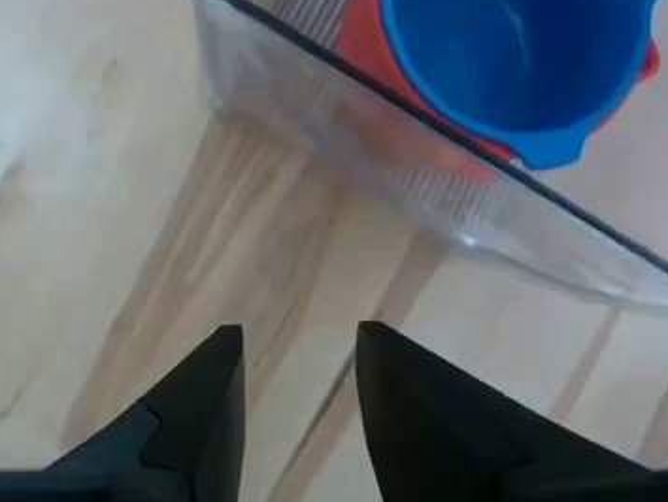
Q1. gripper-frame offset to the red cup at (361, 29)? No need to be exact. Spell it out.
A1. right one inch, then up two inches, then forward four inches

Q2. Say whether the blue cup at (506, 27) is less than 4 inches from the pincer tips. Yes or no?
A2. no

